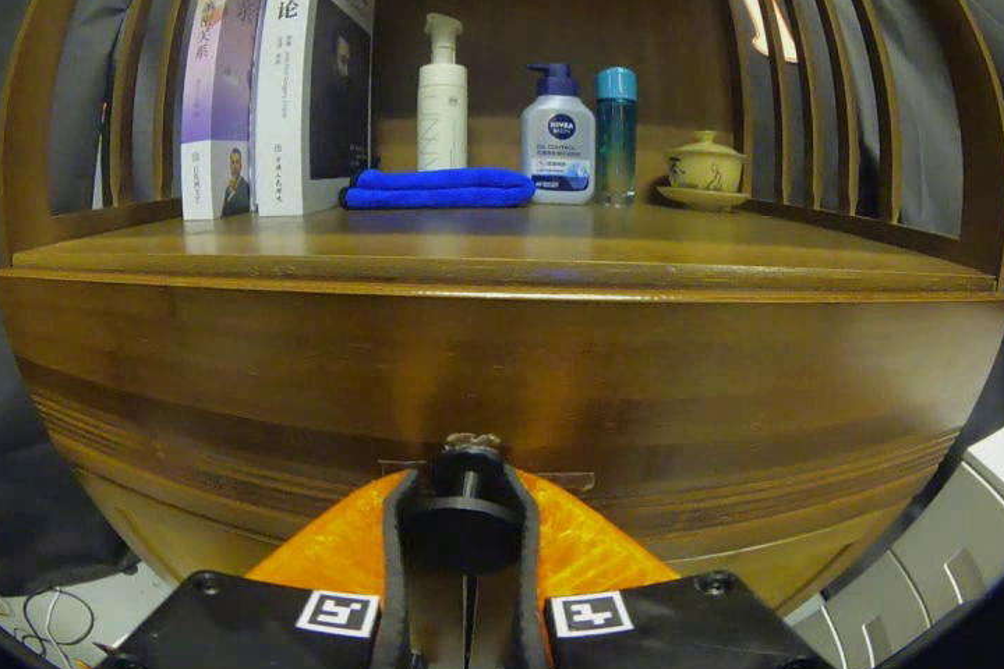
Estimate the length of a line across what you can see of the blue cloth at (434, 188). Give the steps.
Actual size ≈ 13.5 cm
Endpoints: (347, 188), (533, 188)
Apparent size = 533 - 347 = 186 px
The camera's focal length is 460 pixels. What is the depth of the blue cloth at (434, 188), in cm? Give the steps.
Depth = focal length * actual size / apparent size = 460 * 13.5 / 186 = 33.4 cm
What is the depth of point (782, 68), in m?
0.304
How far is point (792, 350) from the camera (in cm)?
13.3
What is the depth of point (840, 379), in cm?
13.5
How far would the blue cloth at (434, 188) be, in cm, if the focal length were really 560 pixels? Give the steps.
Depth = focal length * actual size / apparent size = 560 * 13.5 / 186 = 40.6 cm
